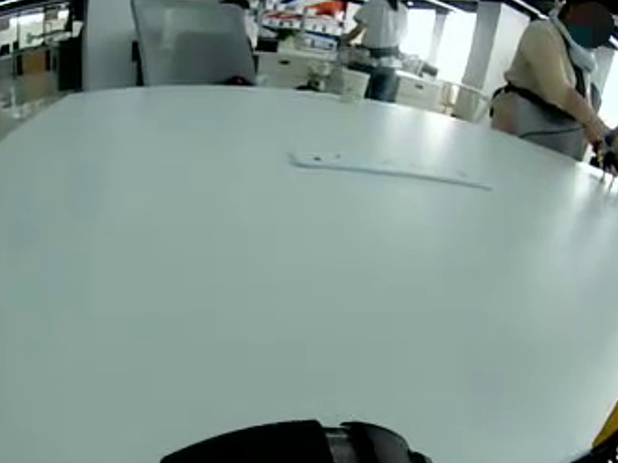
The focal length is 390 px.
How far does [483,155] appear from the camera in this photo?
2.539 feet

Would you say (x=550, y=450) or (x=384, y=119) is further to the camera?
(x=384, y=119)

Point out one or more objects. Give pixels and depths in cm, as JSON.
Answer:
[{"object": "table", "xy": [456, 218], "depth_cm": 42.0}]

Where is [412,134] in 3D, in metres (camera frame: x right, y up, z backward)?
(0.204, 0.201, -0.764)

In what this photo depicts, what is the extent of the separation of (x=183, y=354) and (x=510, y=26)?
6119 mm

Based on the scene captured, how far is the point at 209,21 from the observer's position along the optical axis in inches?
43.02

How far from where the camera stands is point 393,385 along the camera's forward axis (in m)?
0.196

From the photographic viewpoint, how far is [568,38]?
1136 mm

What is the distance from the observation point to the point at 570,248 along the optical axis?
435 millimetres

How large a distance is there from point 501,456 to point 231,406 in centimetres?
14.2

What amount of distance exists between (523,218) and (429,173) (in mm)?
146

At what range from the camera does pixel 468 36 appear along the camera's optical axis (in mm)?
5251

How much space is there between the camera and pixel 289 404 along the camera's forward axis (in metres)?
0.176

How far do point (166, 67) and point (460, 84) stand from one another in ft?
16.306

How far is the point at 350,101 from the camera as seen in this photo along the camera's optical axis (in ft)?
3.041

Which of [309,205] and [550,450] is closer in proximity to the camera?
[550,450]

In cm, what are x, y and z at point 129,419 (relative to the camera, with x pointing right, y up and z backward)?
(-8.2, -8.1, -15.0)

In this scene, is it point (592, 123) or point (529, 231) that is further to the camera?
point (592, 123)
